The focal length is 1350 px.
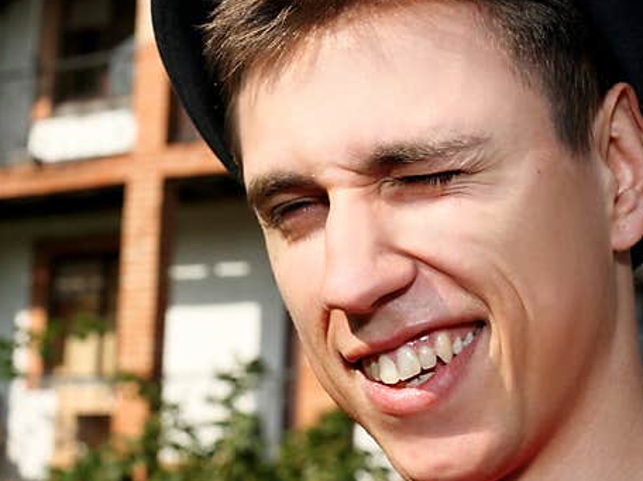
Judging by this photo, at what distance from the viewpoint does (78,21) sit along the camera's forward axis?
14.3 meters

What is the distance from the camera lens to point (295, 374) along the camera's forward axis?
484 inches

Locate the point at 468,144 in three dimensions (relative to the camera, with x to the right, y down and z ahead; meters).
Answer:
(0.12, -0.08, 1.10)

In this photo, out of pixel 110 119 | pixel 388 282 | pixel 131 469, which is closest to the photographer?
pixel 388 282

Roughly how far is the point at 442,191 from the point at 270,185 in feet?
0.55

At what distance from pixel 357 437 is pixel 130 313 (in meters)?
2.43

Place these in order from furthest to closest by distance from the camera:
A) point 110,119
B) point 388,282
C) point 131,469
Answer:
point 110,119
point 131,469
point 388,282

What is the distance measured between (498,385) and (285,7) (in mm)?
395

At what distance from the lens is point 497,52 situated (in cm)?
113

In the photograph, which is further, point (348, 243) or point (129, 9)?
point (129, 9)

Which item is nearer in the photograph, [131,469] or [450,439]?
[450,439]

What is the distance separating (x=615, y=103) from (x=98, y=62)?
11.2 meters

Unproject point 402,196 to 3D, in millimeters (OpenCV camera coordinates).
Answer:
(67, -36, 1112)

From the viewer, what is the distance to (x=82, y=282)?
47.3 feet

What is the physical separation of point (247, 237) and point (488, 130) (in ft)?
39.3

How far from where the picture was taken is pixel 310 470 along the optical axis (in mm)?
6953

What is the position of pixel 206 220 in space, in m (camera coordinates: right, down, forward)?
(-1.15, -0.20, 13.48)

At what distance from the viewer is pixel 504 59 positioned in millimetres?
1132

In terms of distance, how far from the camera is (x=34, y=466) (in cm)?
1355

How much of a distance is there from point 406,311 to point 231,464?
5.79 meters

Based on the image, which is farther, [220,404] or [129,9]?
[129,9]

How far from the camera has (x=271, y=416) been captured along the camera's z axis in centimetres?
1217

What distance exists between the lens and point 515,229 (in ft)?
3.59
